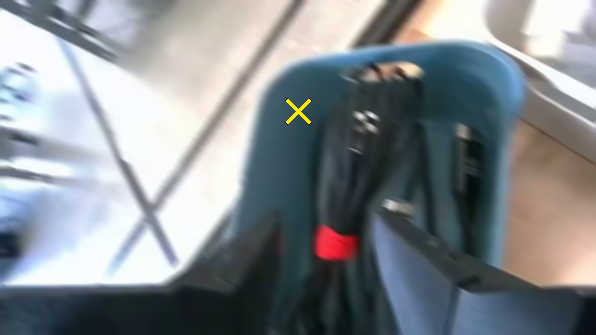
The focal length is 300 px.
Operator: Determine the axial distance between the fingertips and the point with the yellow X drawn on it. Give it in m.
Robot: 0.120 m in the pointing direction.
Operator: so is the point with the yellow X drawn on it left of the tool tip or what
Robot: Yes
